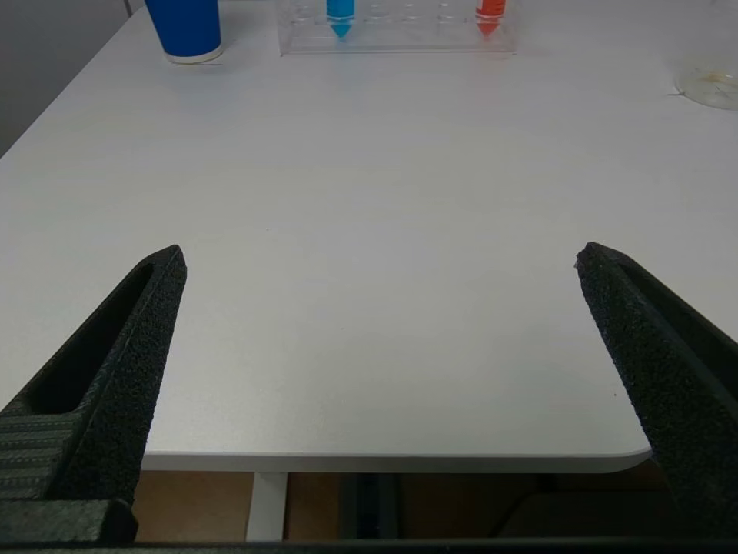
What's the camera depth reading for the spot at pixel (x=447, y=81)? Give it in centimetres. 46.8 cm
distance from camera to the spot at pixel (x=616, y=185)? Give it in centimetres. 37.8 cm
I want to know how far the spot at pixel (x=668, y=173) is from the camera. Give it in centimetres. 38.6 cm
